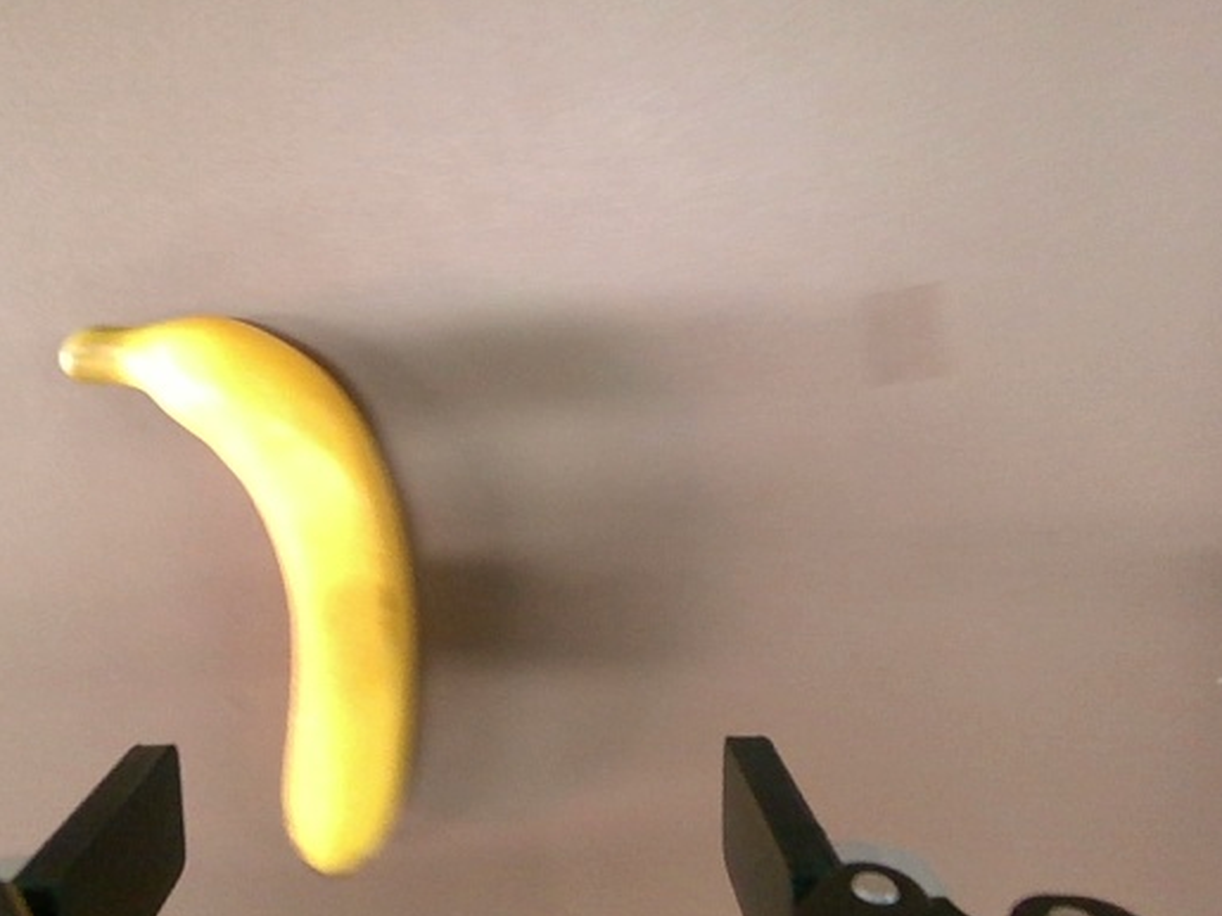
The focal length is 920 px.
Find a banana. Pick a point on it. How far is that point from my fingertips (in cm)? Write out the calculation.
Where the fingertips would meet: pixel (457, 761), depth: about 16.4 cm
Banana: pixel (231, 380), depth: about 26.8 cm
Ahead = object depth - fingertip depth = 26.8 - 16.4 = 10.4 cm
Right of the fingertips: about -7.2 cm
Down from the fingertips: about -7.2 cm
Distance = sqrt(ahead^2 + right^2 + down^2) = sqrt(10.4^2 + (-7.2)^2 + (-7.2)^2) = 14.6 cm
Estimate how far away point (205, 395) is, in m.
0.27
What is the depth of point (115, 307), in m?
0.29
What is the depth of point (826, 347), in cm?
28.3
